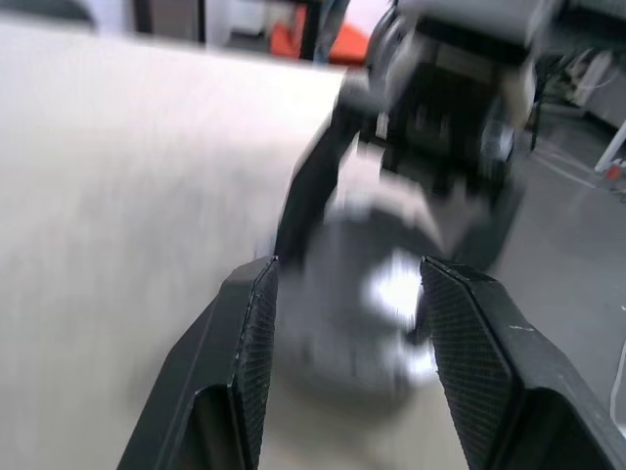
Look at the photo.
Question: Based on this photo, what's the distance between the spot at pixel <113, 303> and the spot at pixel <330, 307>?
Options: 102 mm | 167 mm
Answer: 102 mm

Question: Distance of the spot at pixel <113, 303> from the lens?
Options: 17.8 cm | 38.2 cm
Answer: 17.8 cm

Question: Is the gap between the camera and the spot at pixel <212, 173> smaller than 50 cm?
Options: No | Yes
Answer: Yes

